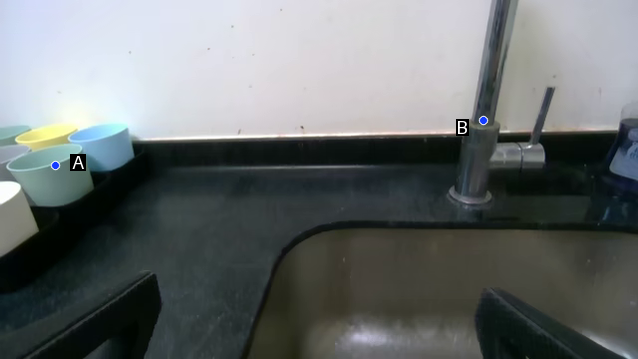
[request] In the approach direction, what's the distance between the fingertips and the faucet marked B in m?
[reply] 0.296 m
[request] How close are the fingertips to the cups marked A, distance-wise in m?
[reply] 0.441 m
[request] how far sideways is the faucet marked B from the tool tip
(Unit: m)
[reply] right 0.171 m
